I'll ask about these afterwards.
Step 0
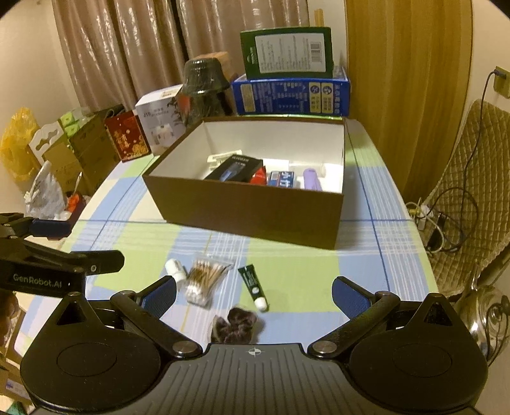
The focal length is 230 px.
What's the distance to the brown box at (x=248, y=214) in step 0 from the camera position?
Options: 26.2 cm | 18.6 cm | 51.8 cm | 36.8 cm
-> 36.8 cm
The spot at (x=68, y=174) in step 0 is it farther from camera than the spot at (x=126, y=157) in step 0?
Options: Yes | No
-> Yes
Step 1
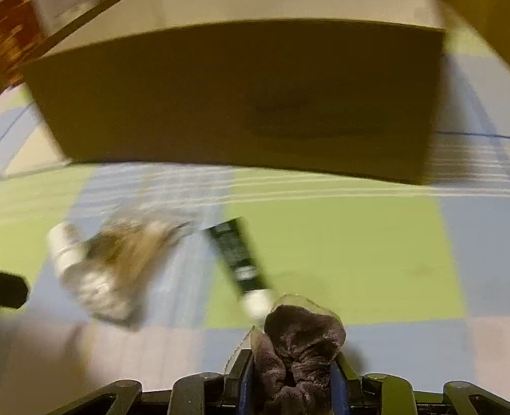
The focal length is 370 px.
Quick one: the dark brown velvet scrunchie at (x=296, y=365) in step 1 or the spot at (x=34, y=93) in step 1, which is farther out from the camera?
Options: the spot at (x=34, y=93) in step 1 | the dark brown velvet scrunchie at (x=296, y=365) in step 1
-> the spot at (x=34, y=93) in step 1
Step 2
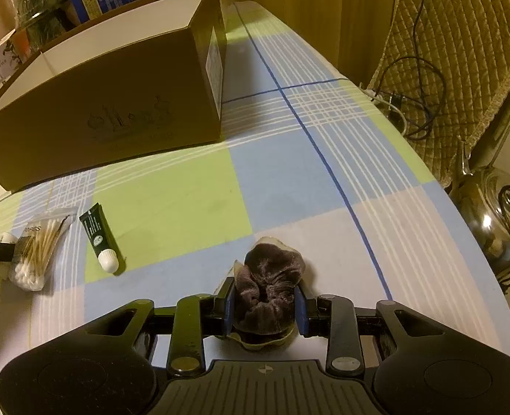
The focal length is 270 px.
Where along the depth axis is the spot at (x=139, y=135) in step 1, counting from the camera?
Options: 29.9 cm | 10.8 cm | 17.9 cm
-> 29.9 cm
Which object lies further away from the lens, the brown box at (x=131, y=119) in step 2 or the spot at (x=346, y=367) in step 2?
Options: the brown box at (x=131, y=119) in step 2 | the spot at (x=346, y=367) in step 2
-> the brown box at (x=131, y=119) in step 2
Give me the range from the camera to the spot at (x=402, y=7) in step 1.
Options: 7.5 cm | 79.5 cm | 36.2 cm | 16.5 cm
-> 36.2 cm
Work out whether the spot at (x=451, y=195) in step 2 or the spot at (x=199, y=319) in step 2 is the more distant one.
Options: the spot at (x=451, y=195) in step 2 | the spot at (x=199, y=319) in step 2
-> the spot at (x=451, y=195) in step 2
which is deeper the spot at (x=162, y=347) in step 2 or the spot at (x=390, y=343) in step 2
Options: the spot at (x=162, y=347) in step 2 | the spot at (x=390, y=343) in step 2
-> the spot at (x=162, y=347) in step 2
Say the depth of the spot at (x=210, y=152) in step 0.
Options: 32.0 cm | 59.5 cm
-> 59.5 cm
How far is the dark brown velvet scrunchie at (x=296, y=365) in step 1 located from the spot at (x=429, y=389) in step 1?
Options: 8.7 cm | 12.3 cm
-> 8.7 cm
